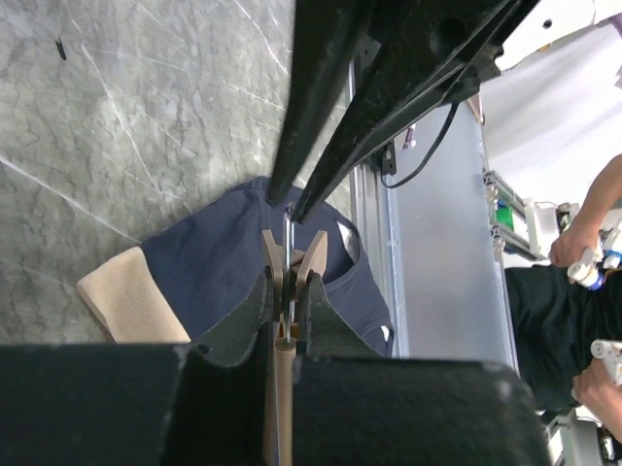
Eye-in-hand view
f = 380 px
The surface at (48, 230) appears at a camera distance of 18.9 cm.
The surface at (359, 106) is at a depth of 10.7 cm.
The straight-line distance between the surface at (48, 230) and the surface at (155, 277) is 6.0 cm.
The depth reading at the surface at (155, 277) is 22.4 cm.
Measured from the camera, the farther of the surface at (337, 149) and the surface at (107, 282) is the surface at (107, 282).
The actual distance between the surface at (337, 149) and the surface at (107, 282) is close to 15.6 cm.
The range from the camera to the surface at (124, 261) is 21.3 cm.
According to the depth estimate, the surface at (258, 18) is 34.0 cm from the camera.
